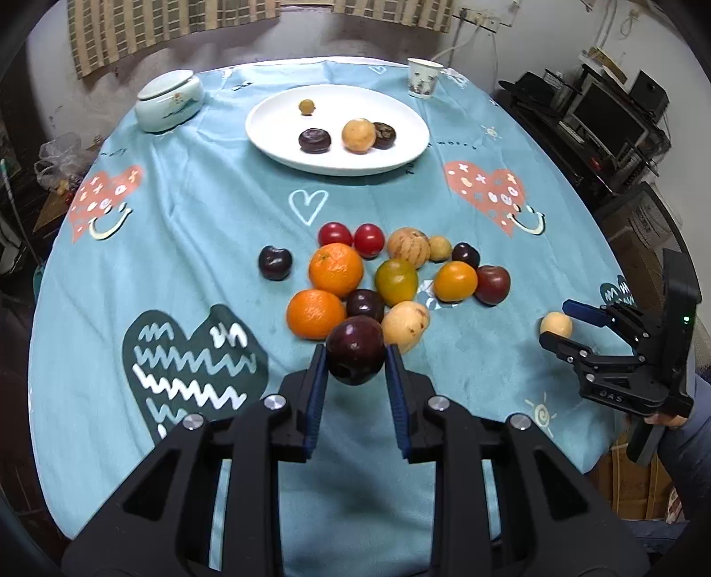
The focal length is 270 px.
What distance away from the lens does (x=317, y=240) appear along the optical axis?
10.34 inches

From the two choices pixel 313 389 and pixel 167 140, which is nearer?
pixel 313 389

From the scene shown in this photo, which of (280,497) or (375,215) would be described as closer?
(280,497)

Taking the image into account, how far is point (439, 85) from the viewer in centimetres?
51.9

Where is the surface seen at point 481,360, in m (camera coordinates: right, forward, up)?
(0.117, 0.227, -0.073)

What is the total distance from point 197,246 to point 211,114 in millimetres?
292

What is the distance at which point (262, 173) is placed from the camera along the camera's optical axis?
11.66 inches

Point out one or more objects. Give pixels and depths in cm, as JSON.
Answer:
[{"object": "glossy round dark plum", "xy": [356, 349], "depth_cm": 10.8}]

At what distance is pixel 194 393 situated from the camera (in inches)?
6.89

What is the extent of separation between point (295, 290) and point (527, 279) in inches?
10.34

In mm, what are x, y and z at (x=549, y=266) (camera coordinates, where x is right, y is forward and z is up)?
(259, 297, 19)

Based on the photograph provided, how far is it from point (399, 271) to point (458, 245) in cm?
8.2

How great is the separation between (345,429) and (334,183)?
0.253 metres

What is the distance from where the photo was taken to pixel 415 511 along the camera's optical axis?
0.500 ft

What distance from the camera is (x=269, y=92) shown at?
15.98 inches

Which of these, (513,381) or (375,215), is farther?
(375,215)

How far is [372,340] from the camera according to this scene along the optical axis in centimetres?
11.4

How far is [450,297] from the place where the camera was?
23.7 centimetres
